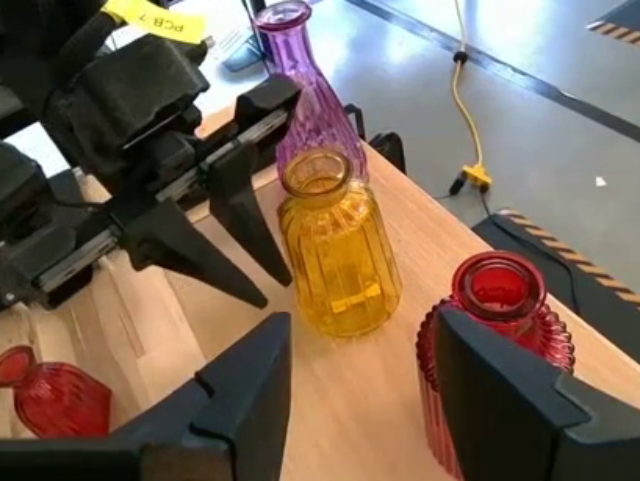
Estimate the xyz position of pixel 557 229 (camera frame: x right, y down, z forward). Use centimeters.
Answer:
(74.4, -3.4, 158.7)

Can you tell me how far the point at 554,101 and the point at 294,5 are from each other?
6.485 feet

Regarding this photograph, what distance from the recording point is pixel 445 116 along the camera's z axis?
6.812 ft

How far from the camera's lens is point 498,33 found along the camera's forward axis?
95.01 inches

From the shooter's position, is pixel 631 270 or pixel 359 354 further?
pixel 631 270

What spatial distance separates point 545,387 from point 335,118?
0.957 feet

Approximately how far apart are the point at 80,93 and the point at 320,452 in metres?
0.213

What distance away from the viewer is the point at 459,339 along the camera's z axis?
0.294 ft

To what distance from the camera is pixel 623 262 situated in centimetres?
146.1

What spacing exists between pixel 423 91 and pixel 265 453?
2300mm

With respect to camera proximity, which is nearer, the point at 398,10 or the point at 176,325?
the point at 176,325

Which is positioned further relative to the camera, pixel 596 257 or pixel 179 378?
pixel 596 257

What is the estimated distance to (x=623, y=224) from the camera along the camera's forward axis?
5.081ft

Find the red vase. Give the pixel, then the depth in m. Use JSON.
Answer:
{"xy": [529, 331], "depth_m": 0.179}

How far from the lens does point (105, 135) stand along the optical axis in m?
0.238

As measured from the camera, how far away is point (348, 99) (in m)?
2.302

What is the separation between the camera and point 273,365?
0.079 meters

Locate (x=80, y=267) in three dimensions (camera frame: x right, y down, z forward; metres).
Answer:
(-0.118, 0.013, 0.249)
